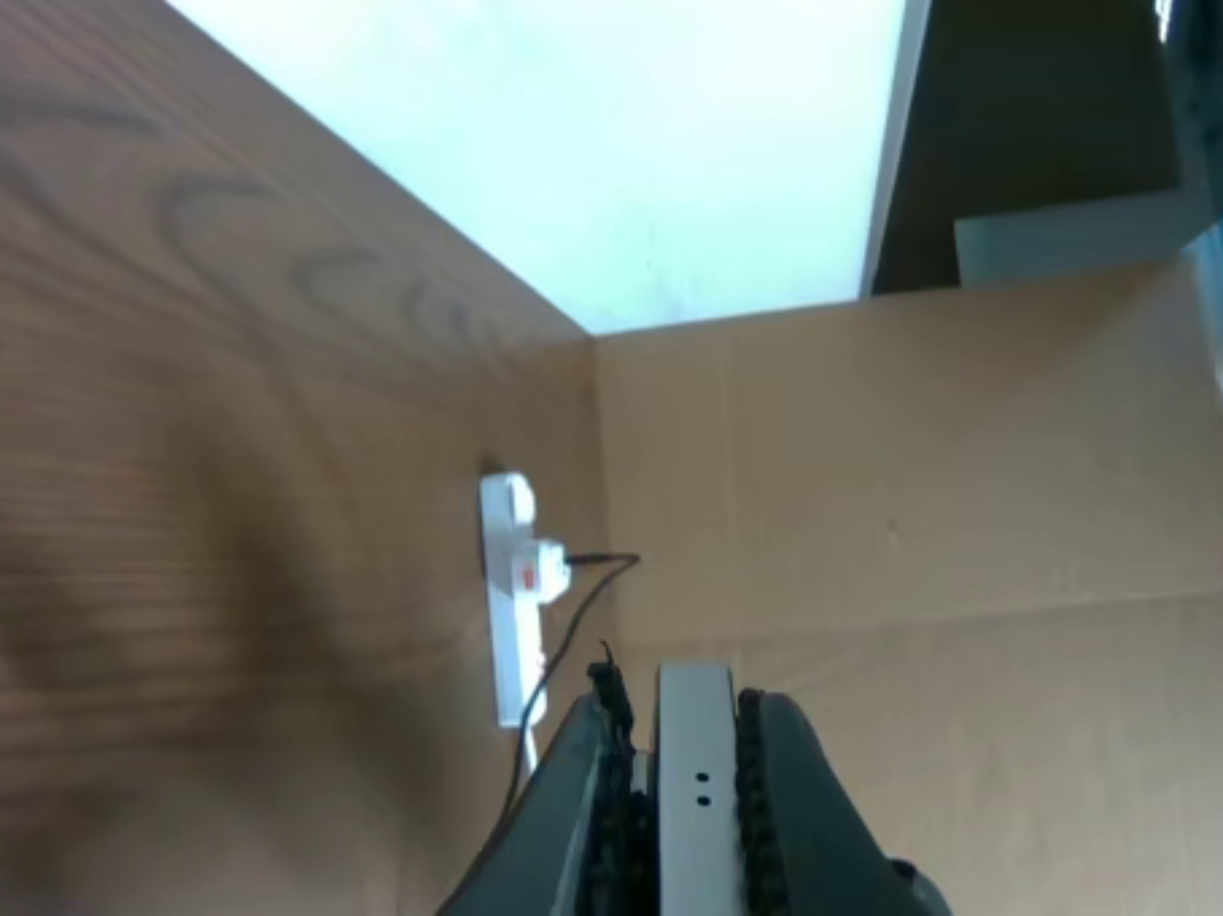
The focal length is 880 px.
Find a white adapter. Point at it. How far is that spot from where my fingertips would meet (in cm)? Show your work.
Where the fingertips would meet: at (695, 741), depth ≈ 9.5 cm
White adapter: at (526, 567), depth ≈ 71.0 cm
Ahead = object depth − fingertip depth = 71.0 − 9.5 = 61.5 cm
Right of the fingertips ≈ -14.3 cm
Down from the fingertips ≈ 7.6 cm
Straight-line distance = √(ahead² + right² + down²) = √(61.5² + (-14.3)² + 7.6²) = 63.6 cm
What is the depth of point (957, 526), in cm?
109.2
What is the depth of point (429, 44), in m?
0.454
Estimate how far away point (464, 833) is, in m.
0.626
